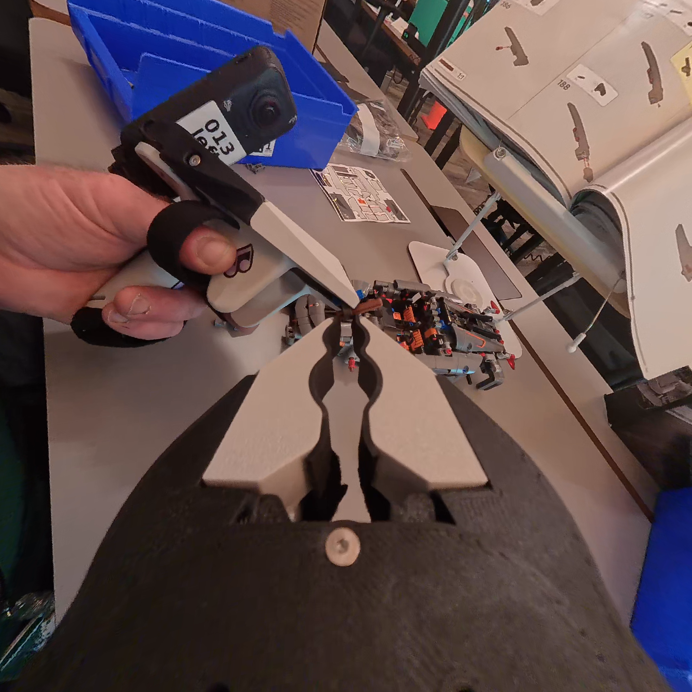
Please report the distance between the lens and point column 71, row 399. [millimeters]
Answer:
~199 millimeters
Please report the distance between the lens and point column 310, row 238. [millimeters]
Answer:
~146 millimeters
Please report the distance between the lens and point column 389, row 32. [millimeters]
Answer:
~2044 millimeters
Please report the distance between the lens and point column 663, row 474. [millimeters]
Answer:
~437 millimeters
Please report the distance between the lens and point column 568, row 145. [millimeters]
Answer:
~308 millimeters
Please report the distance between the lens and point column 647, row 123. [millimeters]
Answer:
~298 millimeters
